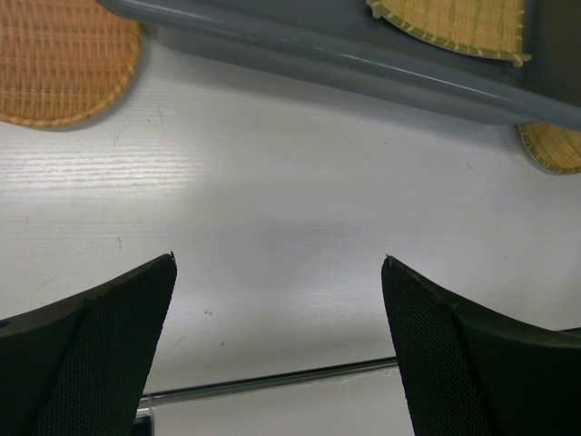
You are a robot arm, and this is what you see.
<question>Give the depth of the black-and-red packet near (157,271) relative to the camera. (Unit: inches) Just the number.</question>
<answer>can't see any black-and-red packet</answer>
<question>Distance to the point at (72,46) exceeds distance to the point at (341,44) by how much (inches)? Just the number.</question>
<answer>3.1</answer>
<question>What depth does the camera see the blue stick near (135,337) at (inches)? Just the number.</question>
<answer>not in frame</answer>
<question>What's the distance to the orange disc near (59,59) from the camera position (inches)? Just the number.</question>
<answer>12.9</answer>
